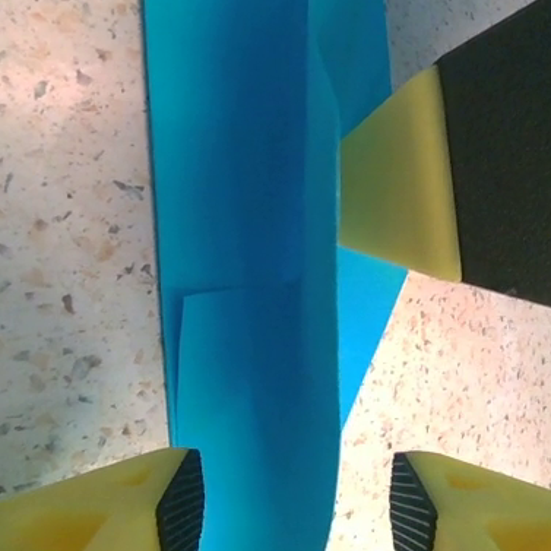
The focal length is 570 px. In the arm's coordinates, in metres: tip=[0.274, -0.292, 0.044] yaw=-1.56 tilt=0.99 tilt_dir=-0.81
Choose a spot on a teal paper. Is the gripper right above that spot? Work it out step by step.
Teal paper: at (268, 63)
Where the gripper would land: (171, 449)
Gap right in the image ~ 0.024 m
Gap up in the image ~ 0.093 m
Image right, in the arm's axes = (cos(yaw), sin(yaw)) = (cos(-1.56), sin(-1.56)) = (0.011, -1.000)
Image up, in the arm's axes = (-sin(yaw), cos(yaw)) = (1.000, 0.011)
Move = gap right * image right + gap up * image up = 0.024 * (0.011, -1.000) + 0.093 * (1.000, 0.011) = (0.093, -0.023) m
New position = tip + move = (0.274, -0.292) + (0.093, -0.023) = (0.367, -0.315) m
Length of the move = sqrt(0.093**2 + (-0.023)**2) = 0.096 m
Lined up (within 0.02 m)? 0.096 >= 0.02, so no
